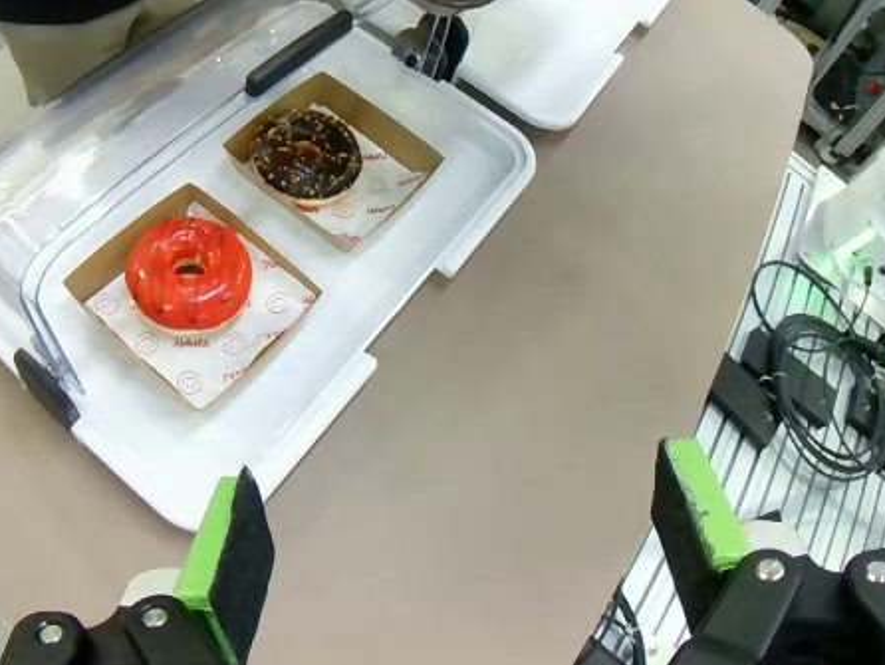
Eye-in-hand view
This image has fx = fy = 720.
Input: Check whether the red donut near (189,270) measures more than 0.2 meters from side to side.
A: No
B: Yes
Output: A
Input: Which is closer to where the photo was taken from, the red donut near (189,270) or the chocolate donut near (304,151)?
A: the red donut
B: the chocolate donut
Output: A
